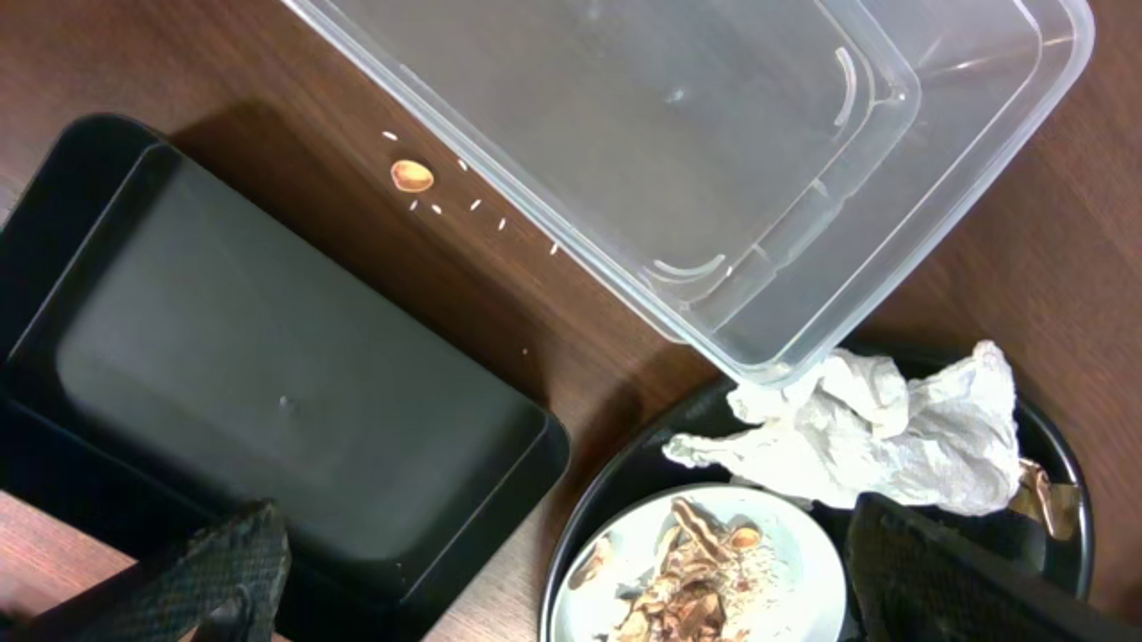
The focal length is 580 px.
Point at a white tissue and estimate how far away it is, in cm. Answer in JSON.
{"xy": [866, 430], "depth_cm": 31.7}
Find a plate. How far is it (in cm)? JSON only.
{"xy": [791, 537], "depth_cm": 35.8}
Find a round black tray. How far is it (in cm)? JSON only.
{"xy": [639, 473], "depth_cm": 34.6}
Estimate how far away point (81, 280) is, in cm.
29.0
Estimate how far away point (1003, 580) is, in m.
0.06
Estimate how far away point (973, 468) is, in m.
0.34
